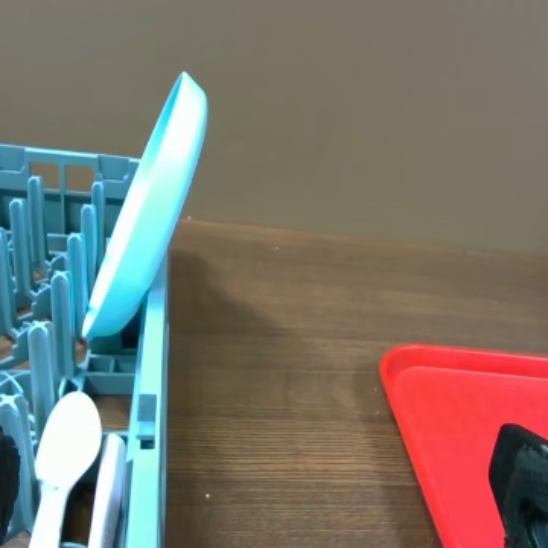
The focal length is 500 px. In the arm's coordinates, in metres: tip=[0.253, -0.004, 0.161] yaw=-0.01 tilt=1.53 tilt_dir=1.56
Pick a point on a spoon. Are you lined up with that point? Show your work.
Spoon: at (69, 443)
Spot straight below the gripper: below the image
Offset right in the image: about -0.074 m
Offset up in the image: about 0.108 m
Image right, in the arm's axes = (cos(yaw), sin(yaw)) = (cos(-0.01), sin(-0.01)) = (1.000, -0.010)
Image up, in the arm's axes = (-sin(yaw), cos(yaw)) = (0.010, 1.000)
Move = offset right * image right + offset up * image up = -0.074 * (1.000, -0.010) + 0.108 * (0.010, 1.000) = (-0.073, 0.109) m
Goal = tip + move = (0.253, -0.004) + (-0.073, 0.109) = (0.180, 0.105) m
Distance to move = sqrt((-0.073)^2 + 0.109^2) = 0.131 m
Lined up (within 0.02 m)? 0.131 >= 0.02, so no
